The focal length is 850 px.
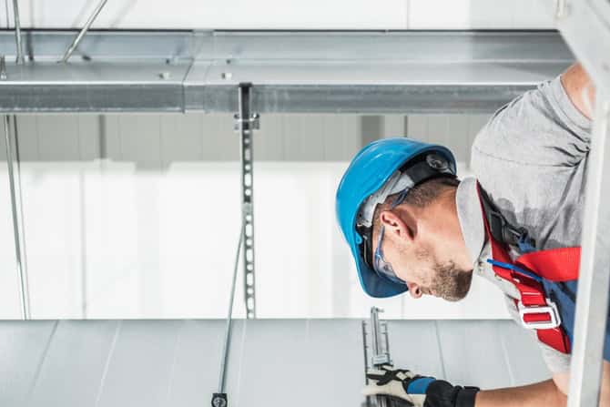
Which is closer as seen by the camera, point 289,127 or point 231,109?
point 231,109

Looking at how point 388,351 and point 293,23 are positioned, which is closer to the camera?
point 388,351

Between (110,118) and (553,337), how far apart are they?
2885 millimetres

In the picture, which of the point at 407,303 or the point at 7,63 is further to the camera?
the point at 407,303

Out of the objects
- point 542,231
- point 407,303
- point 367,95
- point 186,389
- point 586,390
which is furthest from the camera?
point 407,303

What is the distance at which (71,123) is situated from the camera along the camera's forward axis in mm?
4154

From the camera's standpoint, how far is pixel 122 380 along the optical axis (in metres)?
2.21

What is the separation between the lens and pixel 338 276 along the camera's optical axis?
450 centimetres

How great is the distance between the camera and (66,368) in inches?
89.6

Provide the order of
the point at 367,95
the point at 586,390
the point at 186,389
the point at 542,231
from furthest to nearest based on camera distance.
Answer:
1. the point at 367,95
2. the point at 186,389
3. the point at 542,231
4. the point at 586,390

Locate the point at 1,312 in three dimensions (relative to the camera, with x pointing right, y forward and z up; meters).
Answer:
(-1.62, 4.61, -0.58)

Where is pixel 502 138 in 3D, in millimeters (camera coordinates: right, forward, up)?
(371, 1576, 122)

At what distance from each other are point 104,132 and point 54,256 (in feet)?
2.46

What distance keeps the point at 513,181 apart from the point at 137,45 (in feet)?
8.19

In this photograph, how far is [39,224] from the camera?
436 centimetres

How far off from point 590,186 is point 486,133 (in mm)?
695

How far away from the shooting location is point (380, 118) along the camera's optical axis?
163 inches

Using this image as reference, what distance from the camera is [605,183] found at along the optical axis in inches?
35.5

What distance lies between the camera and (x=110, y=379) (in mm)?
2220

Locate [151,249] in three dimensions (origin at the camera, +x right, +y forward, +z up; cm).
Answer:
(-79, 440, -24)

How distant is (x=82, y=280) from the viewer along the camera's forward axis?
450 cm

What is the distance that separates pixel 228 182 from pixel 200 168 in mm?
154

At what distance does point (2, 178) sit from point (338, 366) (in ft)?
8.75
